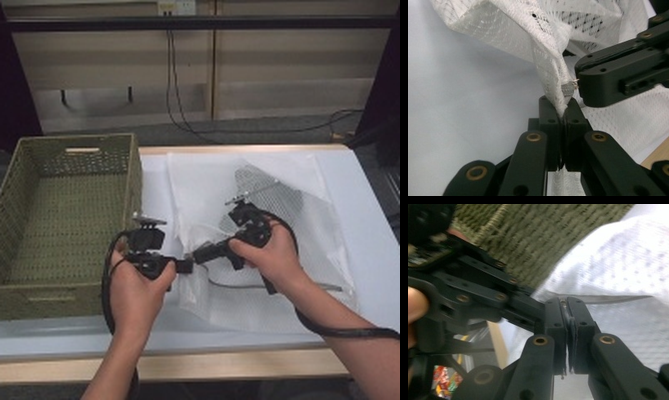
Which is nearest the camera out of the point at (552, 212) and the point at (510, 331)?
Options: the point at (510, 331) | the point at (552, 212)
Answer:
the point at (552, 212)
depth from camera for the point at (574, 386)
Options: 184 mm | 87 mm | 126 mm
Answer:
184 mm
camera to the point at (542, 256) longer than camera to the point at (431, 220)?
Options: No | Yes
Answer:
Yes
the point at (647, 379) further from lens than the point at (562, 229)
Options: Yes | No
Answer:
No
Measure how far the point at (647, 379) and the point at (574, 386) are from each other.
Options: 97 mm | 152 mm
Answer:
152 mm
